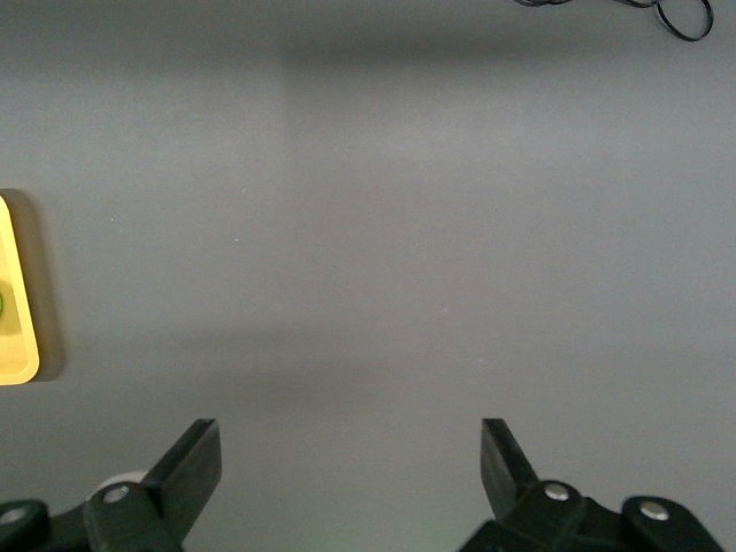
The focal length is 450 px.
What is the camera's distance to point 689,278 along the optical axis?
581 millimetres

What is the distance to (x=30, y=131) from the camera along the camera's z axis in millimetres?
554

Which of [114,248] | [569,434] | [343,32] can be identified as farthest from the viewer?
[569,434]

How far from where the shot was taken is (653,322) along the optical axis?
0.59 meters

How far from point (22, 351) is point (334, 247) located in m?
0.45

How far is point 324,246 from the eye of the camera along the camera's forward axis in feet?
1.89

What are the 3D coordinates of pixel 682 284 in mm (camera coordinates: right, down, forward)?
(412, 9, 583)

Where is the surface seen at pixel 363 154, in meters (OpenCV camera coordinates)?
(-0.009, -0.154, 0.556)

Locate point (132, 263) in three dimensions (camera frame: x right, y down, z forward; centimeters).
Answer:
(-31.4, -1.8, 58.3)

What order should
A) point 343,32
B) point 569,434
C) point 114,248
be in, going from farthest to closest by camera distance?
point 569,434 > point 114,248 > point 343,32

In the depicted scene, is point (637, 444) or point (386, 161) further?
point (637, 444)

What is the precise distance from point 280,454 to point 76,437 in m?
0.29

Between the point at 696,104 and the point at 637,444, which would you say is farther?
the point at 637,444

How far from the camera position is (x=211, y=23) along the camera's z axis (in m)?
0.53

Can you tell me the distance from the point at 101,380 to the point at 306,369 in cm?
28.7

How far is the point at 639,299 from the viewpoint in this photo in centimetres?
58.7

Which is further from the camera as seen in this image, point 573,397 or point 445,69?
point 573,397

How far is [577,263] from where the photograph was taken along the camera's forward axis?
0.58 m

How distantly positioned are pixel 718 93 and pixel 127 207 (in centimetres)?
75.2

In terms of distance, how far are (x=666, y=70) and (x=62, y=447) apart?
37.31 inches

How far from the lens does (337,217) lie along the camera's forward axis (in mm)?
570

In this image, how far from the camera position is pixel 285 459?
2.079 feet

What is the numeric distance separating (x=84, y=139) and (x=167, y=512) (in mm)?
585
